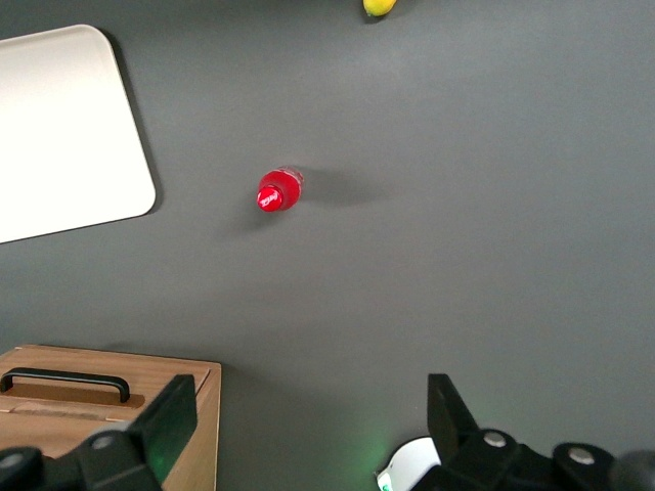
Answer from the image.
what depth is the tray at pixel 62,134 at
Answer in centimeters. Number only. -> 55.9
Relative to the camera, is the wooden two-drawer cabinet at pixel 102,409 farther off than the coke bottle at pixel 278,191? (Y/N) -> Y
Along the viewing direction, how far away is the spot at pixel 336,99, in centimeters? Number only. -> 56.3
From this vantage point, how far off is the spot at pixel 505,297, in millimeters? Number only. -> 646
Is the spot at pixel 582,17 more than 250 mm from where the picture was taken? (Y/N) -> Y
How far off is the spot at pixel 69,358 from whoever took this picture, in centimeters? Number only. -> 61.2
